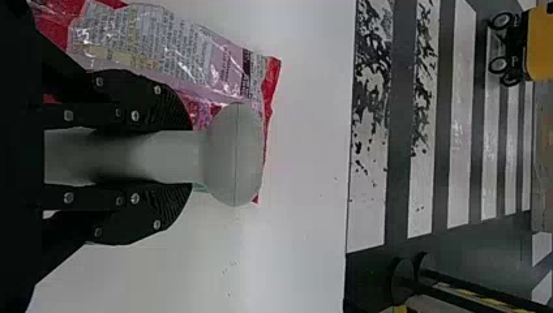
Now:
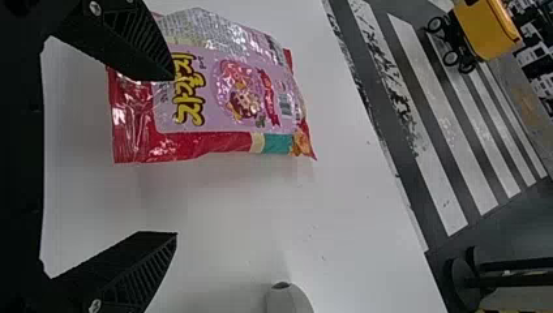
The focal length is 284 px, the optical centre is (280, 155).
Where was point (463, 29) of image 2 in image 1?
[528, 38]
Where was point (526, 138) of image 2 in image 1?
[529, 169]
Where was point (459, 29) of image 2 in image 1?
[523, 36]
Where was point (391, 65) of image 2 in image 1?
[432, 54]
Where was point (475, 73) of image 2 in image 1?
[516, 88]
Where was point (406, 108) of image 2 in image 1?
[425, 105]
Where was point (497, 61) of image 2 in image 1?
[545, 83]
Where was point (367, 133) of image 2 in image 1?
[339, 167]
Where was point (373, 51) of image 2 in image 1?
[420, 31]
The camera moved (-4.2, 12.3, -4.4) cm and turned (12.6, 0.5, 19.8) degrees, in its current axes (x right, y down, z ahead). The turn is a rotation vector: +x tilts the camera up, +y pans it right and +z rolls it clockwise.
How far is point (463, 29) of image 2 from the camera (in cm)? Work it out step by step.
In image 1: (528, 38)
Lens distortion: small
With the camera's turn undone = (528, 38) rotated by (-12.6, -0.5, -19.8) degrees = (463, 38)
Parallax in y = 38 − 29 = 9 px, too small to triangulate
Depth ≈ 341.4 cm
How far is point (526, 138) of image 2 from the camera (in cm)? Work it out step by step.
In image 1: (529, 169)
Lens distortion: small
With the camera's turn undone = (529, 169) rotated by (-12.6, -0.5, -19.8) degrees = (526, 146)
Parallax in y = 146 − 138 = 8 px, too small to triangulate
Depth ≈ 466.0 cm
